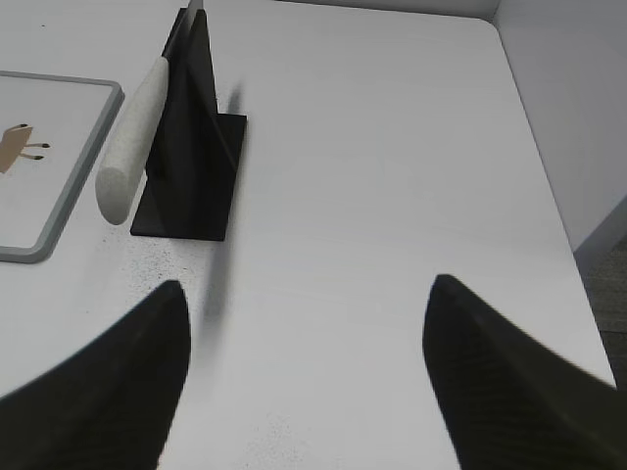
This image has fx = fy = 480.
1. Q: lateral offset of the black holder at pixel 192,164 from the end effector's fingertips.
[A] right by 9.3 centimeters
[B] left by 9.3 centimeters
[B] left by 9.3 centimeters
2. aim check on the knife handle at pixel 119,176, tolerance 5 centimeters
[A] No
[B] Yes
[A] No
3. Would the hand remain short of the black holder at pixel 192,164 following a 38 centimeters forward move along its axis?
[A] Yes
[B] No
[B] No
